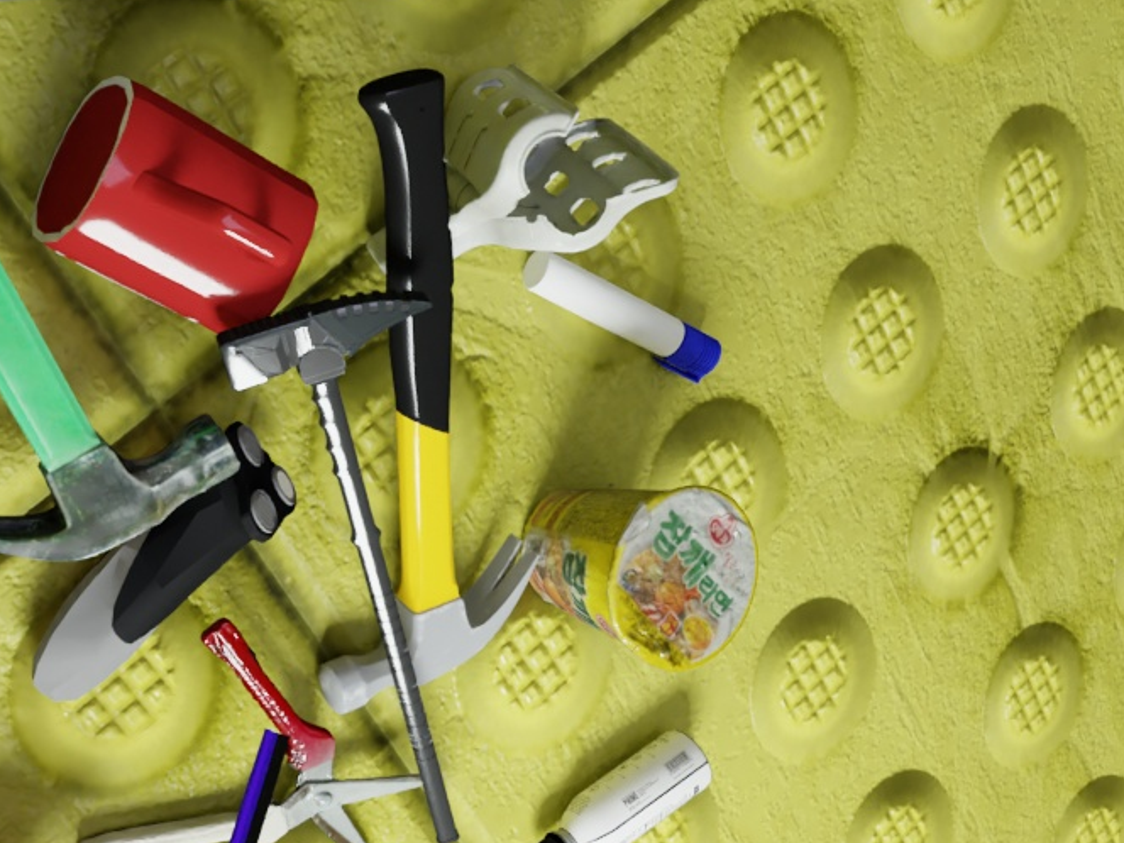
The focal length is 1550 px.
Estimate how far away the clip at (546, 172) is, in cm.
75.9
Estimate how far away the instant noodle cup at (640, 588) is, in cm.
84.7
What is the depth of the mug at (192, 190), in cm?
68.1
